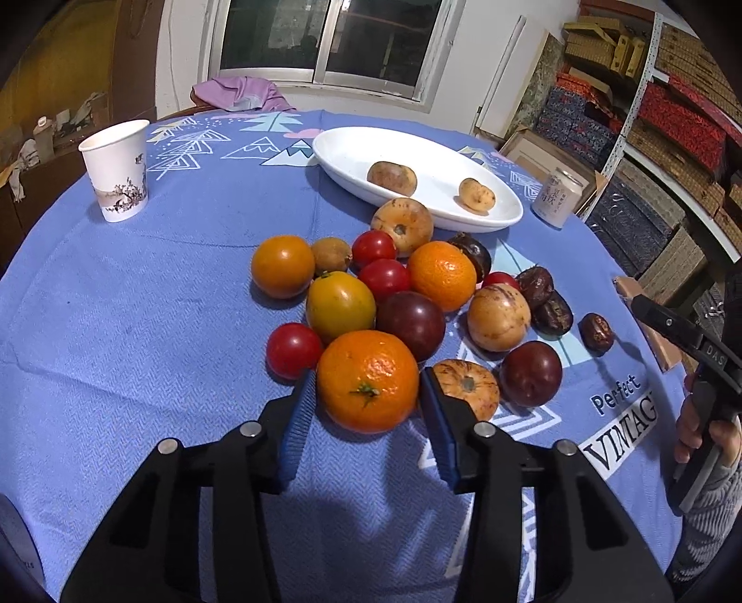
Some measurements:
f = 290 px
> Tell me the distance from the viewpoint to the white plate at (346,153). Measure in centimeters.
approximately 32.6 centimeters
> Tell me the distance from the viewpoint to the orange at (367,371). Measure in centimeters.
approximately 10.7 centimeters
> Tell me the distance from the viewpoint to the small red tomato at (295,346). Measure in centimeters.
approximately 12.7 centimeters
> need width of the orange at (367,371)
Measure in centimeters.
approximately 4.2 centimeters
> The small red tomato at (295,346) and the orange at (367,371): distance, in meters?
approximately 0.039 meters
